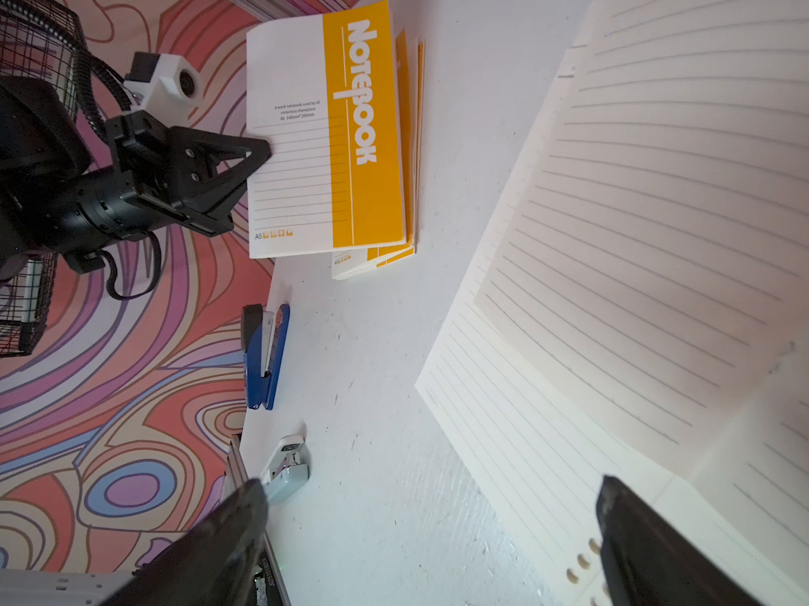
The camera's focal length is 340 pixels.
how much to move the arm left or right and up or down so it lines up with the notebook at pixel (326,188)
Give it in cm. Count right and up as positive.
-10.0, +3.8
